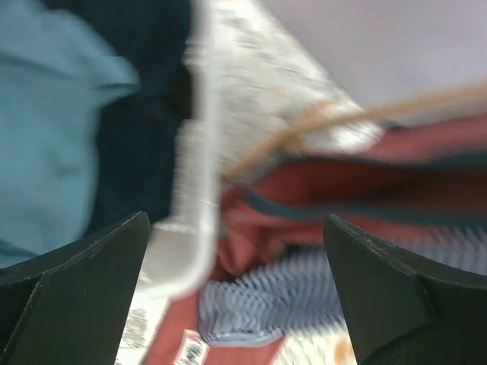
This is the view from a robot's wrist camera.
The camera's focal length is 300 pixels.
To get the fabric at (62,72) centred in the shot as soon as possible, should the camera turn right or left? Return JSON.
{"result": "left"}

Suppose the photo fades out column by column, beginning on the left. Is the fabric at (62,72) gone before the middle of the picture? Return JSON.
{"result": "yes"}

